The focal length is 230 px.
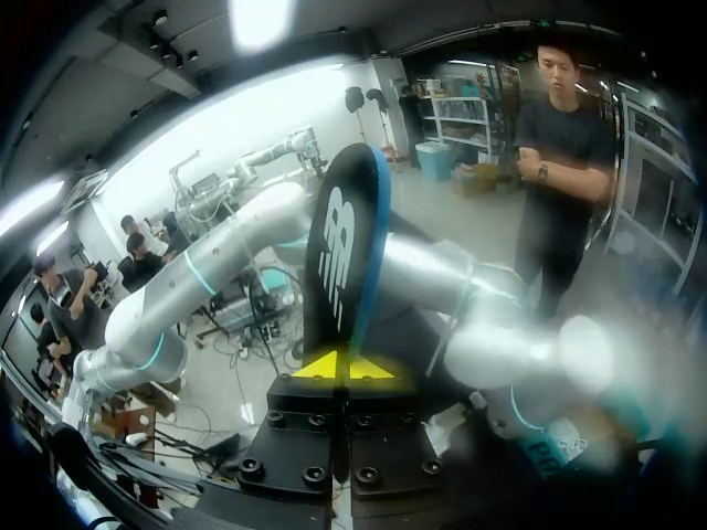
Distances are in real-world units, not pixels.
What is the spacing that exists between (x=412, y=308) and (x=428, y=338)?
0.476ft

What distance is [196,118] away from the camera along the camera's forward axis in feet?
9.58

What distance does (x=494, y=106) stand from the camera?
215.9cm

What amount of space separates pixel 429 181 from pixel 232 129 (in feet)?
12.04

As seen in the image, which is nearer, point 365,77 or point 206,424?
point 206,424

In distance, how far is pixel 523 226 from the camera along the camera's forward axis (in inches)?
34.40

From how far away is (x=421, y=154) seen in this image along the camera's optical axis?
137.11 inches

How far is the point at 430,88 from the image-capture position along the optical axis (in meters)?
2.88

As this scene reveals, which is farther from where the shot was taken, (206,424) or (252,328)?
(252,328)

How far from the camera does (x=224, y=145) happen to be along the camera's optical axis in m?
3.42

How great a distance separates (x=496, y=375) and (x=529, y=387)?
5.0 centimetres

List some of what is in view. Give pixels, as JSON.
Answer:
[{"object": "insole", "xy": [347, 243]}]

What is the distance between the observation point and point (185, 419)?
53.40 inches

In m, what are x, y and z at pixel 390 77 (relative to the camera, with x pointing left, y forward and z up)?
(-0.941, 3.669, 4.028)

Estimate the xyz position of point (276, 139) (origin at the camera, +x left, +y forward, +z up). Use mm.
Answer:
(1288, 3735, 2375)

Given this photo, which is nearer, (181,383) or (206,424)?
(206,424)

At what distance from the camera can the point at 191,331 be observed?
2.23 m

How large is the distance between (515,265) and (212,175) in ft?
15.25
